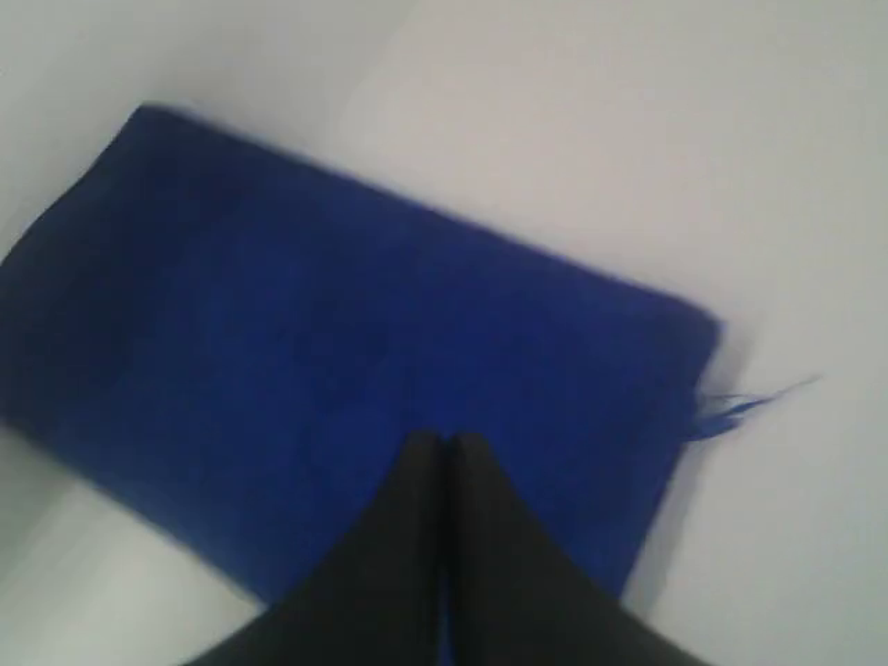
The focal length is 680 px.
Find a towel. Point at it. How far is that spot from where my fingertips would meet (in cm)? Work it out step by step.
Where the fingertips would meet: pixel (439, 485), depth ≈ 12.0 cm
Towel: pixel (347, 304), depth ≈ 28.8 cm
Ahead = object depth - fingertip depth = 28.8 - 12.0 = 16.8 cm
Right of the fingertips ≈ -3.9 cm
Down from the fingertips ≈ -3.2 cm
Distance = √(ahead² + right² + down²) = √(16.8² + (-3.9)² + (-3.2)²) = 17.5 cm
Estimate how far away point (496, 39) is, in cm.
33.8
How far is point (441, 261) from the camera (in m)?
0.288
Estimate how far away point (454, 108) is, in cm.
32.7
